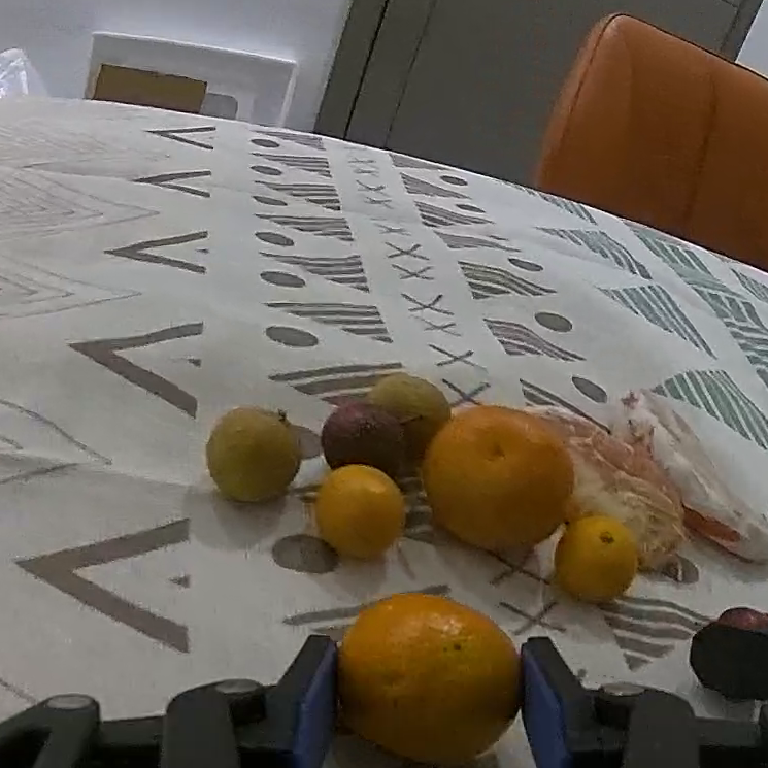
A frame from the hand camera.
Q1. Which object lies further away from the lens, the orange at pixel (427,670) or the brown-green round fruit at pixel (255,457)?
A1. The brown-green round fruit, I'd say.

